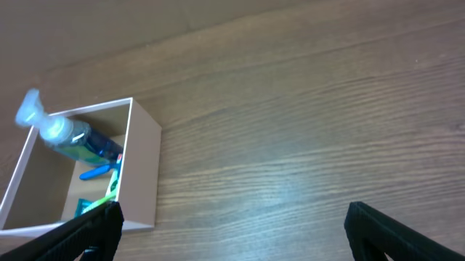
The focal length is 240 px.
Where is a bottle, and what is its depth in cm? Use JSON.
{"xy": [68, 135], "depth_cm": 35.3}
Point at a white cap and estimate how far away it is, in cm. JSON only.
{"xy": [54, 125], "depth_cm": 34.1}
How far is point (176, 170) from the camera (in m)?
0.413
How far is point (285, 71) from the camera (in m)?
0.466
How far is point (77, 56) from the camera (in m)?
0.619
